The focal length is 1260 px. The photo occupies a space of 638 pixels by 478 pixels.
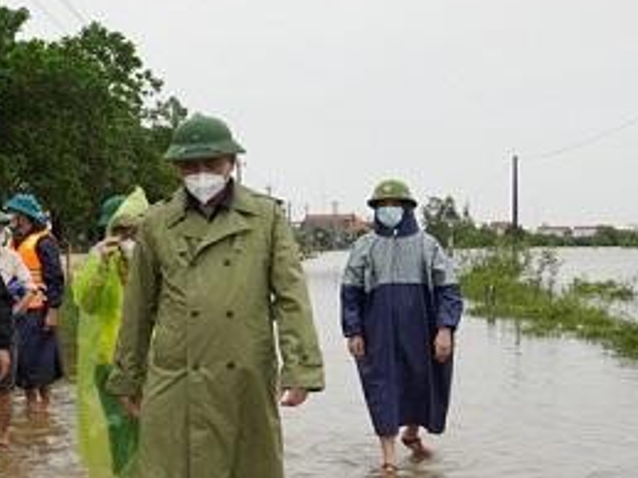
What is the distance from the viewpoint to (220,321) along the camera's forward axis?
4621mm

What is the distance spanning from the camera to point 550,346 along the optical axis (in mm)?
19614

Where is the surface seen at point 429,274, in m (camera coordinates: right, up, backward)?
(0.72, -0.24, -8.43)

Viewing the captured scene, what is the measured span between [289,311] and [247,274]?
0.22 m

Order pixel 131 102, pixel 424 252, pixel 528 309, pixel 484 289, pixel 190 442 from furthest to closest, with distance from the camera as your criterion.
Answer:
pixel 131 102 → pixel 484 289 → pixel 528 309 → pixel 424 252 → pixel 190 442

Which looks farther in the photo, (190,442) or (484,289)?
(484,289)

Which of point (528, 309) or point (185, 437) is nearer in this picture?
point (185, 437)

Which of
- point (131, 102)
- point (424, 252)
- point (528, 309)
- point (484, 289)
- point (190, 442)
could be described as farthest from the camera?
point (131, 102)

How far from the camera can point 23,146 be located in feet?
108

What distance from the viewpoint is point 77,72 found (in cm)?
3328

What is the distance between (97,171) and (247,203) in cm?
3370

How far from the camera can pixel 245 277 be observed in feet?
15.5

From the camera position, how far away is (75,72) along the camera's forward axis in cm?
3315

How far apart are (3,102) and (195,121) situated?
2933 centimetres

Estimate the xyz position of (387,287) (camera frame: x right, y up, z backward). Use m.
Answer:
(0.45, -0.32, -8.35)

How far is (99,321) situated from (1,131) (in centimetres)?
2784

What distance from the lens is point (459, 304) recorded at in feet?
26.7

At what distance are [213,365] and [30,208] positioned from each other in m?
4.67

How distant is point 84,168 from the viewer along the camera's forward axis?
35.6 m

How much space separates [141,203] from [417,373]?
8.82 feet

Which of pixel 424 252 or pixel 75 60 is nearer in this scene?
pixel 424 252

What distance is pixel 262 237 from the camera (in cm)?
483

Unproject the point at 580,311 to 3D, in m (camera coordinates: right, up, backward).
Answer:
(4.99, -1.40, -24.84)
